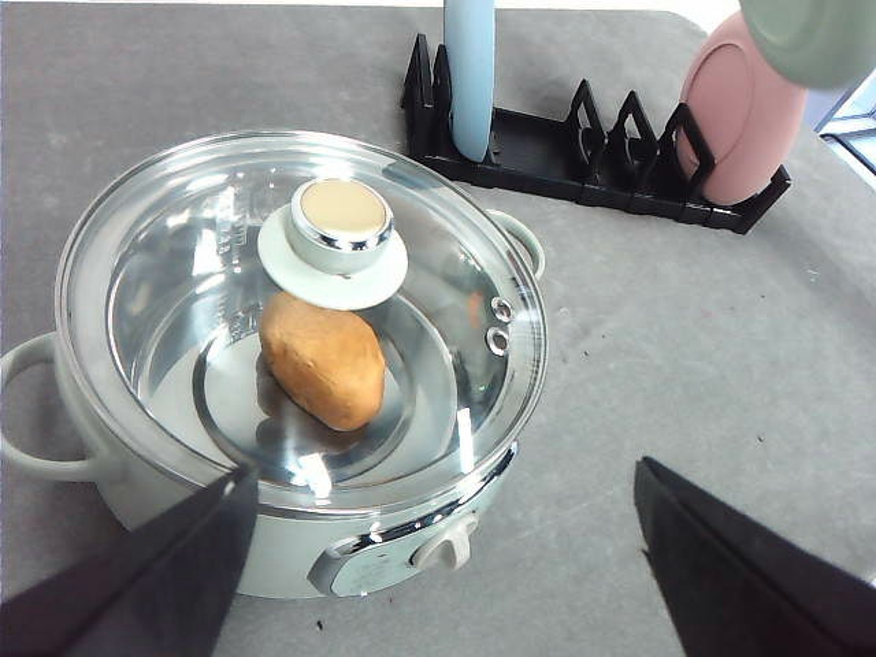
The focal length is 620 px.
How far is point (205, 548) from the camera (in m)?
0.101
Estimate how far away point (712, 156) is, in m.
0.654
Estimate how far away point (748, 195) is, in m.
0.664
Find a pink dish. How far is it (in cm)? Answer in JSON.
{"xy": [746, 108], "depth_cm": 60.3}
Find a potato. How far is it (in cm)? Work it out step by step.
Location: (323, 355)
Opposite edges: (263, 314), (382, 399)
Apparent size = √((382 - 263)² + (399 - 314)²) = 146 px
Real size ≈ 8.2 cm
Distance = focal length × real size / apparent size = 620 × 8.2 / 146 = 34.8 cm
